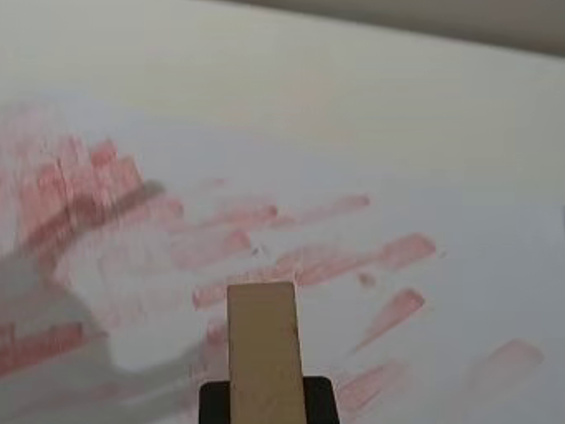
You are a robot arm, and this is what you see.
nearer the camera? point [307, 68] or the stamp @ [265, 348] stamp @ [265, 348]
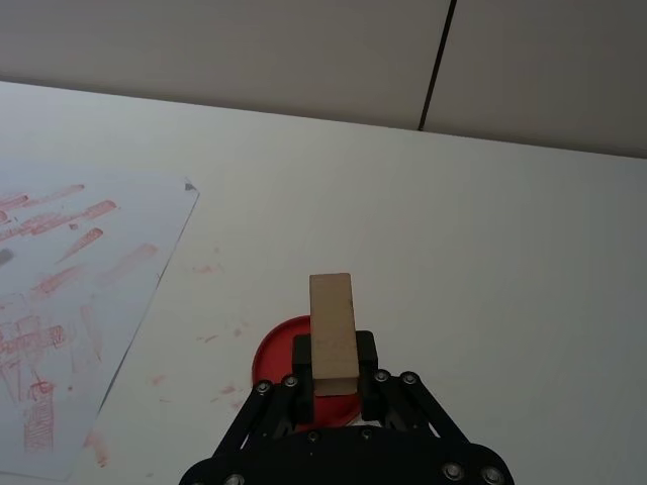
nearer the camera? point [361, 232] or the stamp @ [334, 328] stamp @ [334, 328]
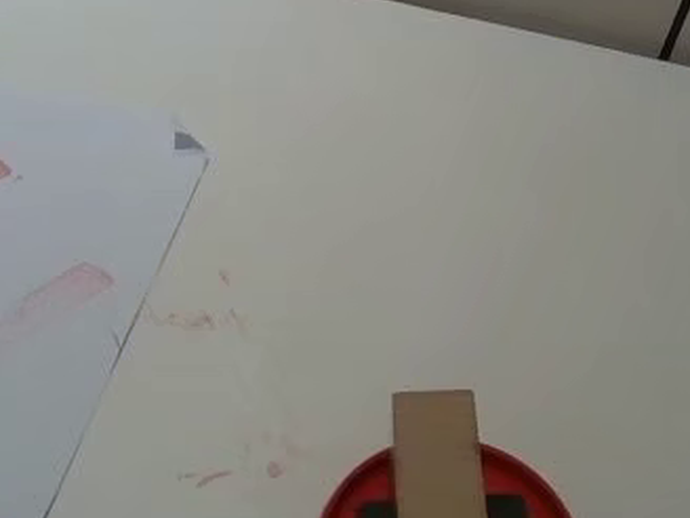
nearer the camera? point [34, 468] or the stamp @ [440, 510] stamp @ [440, 510]
